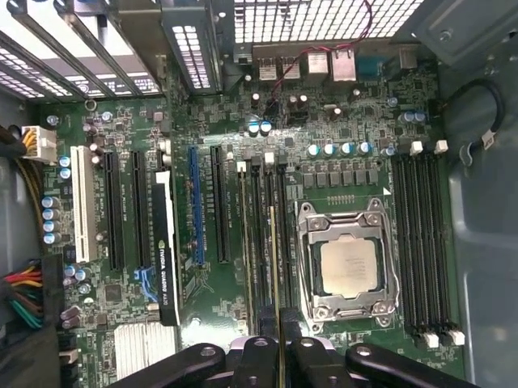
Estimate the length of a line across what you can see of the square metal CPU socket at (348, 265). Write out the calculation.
Actual size: about 8.3 cm
Opposite edges: (345, 213), (351, 318)
Apparent size = sqrt((351 - 345)^2 + (318 - 213)^2) = 105 px
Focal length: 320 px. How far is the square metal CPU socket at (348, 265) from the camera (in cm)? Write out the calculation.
Distance from the camera = focal length * actual size / apparent size = 320 * 8.3 / 105 = 25.3 cm
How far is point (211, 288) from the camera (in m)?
0.25
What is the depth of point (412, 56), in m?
0.24
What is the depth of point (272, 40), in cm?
21.6
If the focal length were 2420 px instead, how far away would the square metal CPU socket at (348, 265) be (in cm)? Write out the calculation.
Distance from the camera = focal length * actual size / apparent size = 2420 * 8.3 / 105 = 191.3 cm
